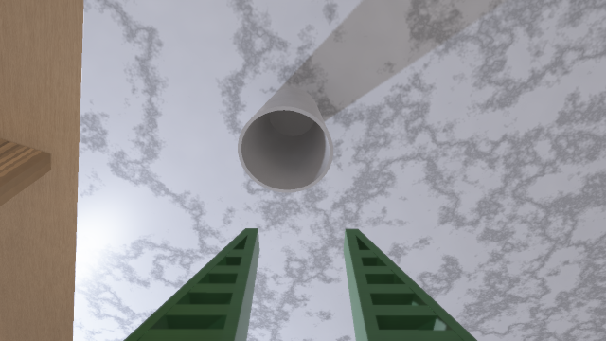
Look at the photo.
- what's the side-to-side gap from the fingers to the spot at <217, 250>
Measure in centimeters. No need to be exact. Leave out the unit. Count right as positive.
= -11
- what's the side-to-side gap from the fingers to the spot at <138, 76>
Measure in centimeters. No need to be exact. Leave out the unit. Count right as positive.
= -16
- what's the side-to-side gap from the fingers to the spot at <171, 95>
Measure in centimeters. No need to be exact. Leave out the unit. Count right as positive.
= -13
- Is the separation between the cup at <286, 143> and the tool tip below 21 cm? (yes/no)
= No.
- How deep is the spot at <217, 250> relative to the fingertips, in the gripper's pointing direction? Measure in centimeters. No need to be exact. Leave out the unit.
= 27
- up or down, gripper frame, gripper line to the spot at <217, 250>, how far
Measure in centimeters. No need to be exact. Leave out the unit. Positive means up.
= -24
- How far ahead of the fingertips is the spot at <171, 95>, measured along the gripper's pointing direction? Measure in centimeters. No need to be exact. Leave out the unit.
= 27
